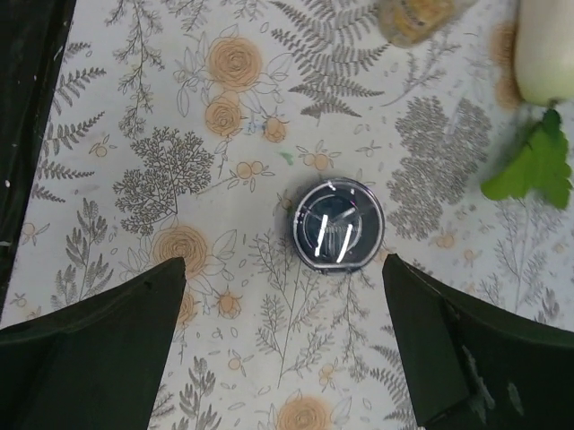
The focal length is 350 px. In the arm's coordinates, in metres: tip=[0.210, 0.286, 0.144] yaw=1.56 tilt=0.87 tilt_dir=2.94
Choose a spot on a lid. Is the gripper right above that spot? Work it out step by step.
Lid: at (337, 227)
Where the gripper would land: (251, 240)
Error right in the picture ≈ 0.063 m
Error up in the picture ≈ 0.010 m
Picture right, in the arm's axes = (cos(yaw), sin(yaw)) = (cos(1.56), sin(1.56)) = (0.011, 1.000)
Picture up, in the arm's axes = (-sin(yaw), cos(yaw)) = (-1.000, 0.011)
Move = error right × picture right + error up × picture up = 0.063 × (0.011, 1.000) + 0.010 × (-1.000, 0.011) = (-0.009, 0.063) m
New position = tip + move = (0.210, 0.286) + (-0.009, 0.063) = (0.201, 0.349) m
Distance to move = √((-0.009)² + 0.063²) = 0.064 m
Lined up (within 0.02 m)? 0.064 ≥ 0.02, so no
